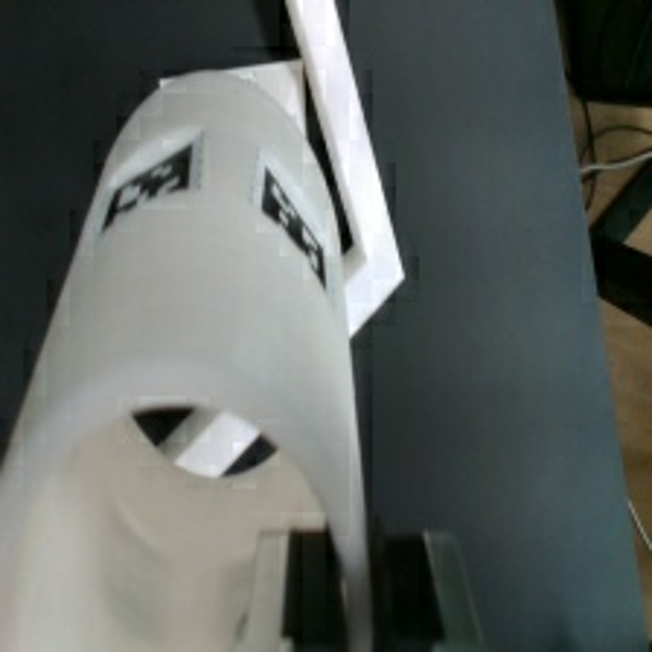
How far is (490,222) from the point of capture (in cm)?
34.6

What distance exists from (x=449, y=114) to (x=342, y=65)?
9.5 cm

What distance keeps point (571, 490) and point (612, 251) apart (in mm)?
858

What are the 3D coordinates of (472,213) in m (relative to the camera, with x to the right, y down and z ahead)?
(0.106, -0.045, 0.341)

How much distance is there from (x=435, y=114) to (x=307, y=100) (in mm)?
92

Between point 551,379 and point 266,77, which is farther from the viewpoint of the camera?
point 551,379

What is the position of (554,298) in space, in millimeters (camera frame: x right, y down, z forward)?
(180, -10, 372)

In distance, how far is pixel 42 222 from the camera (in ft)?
0.89

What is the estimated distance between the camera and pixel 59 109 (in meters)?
0.26

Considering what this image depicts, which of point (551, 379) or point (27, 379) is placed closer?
point (27, 379)

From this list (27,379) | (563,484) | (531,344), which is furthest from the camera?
(563,484)

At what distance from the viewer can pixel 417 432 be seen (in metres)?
0.36

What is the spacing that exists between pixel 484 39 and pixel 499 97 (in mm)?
26

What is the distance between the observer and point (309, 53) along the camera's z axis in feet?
0.87

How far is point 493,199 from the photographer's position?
1.127ft

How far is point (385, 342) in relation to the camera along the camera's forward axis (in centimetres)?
34.0

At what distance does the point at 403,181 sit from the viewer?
0.32m

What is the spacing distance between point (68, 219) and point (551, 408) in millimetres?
368

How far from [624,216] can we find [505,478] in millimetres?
1081

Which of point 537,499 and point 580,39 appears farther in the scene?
point 580,39

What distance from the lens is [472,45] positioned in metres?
0.32

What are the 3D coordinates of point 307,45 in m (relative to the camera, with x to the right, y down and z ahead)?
(-0.014, -0.089, 0.265)

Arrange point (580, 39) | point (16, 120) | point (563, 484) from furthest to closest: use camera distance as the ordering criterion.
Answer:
1. point (580, 39)
2. point (563, 484)
3. point (16, 120)
